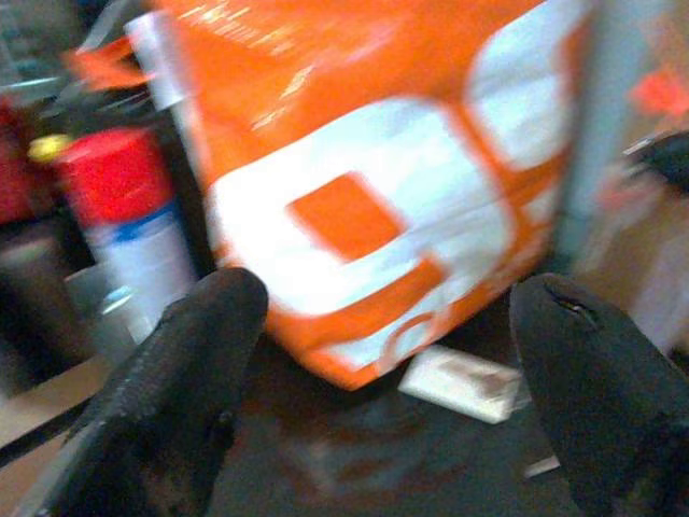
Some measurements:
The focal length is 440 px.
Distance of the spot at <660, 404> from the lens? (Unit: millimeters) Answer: Looks like 60 mm.
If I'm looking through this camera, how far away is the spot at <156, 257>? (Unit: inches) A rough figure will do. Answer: It's 14 in away.
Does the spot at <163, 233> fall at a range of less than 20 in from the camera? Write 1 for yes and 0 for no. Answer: 1
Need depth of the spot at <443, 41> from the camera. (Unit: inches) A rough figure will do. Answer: Roughly 10 in.
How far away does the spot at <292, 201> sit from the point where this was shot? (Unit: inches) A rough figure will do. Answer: 11 in, roughly.
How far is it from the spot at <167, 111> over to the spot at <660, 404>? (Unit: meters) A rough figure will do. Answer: Best guess: 0.33 m.
